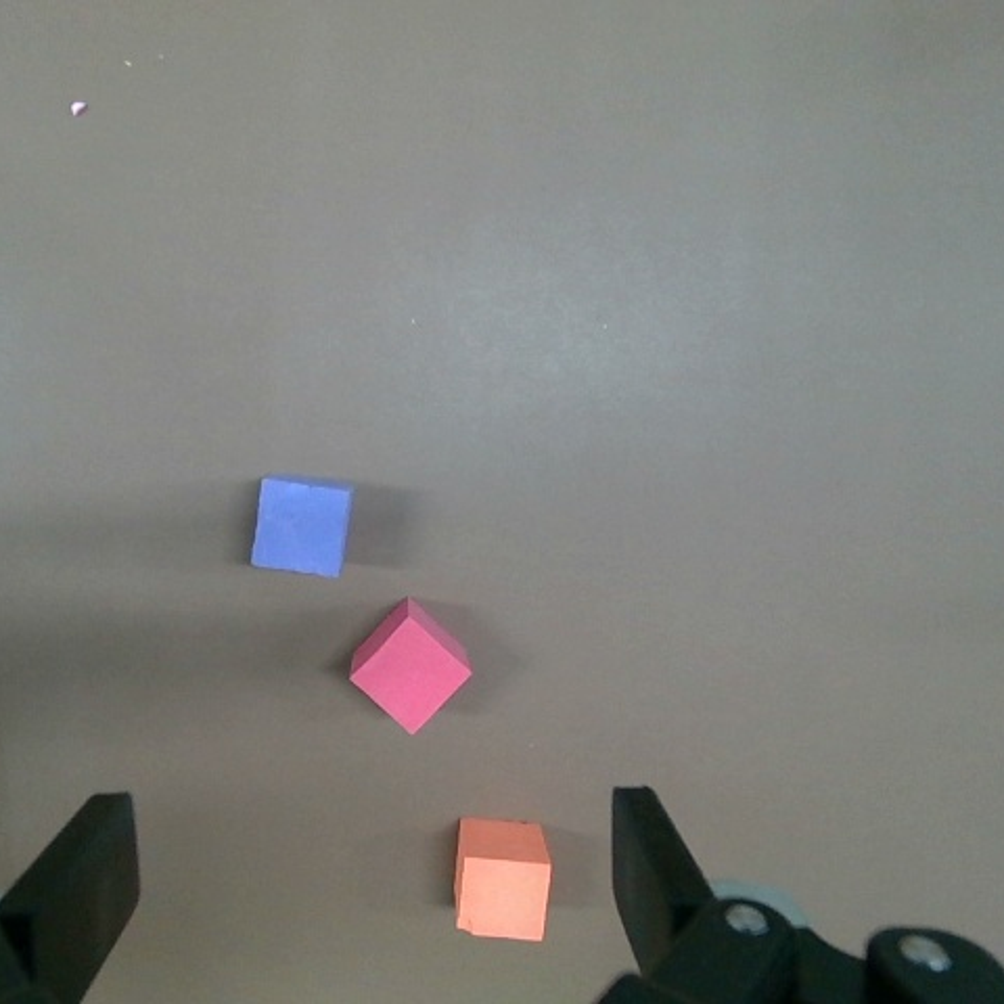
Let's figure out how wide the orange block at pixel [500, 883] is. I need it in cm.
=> 6.5 centimetres
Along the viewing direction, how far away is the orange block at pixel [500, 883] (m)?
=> 0.567 metres
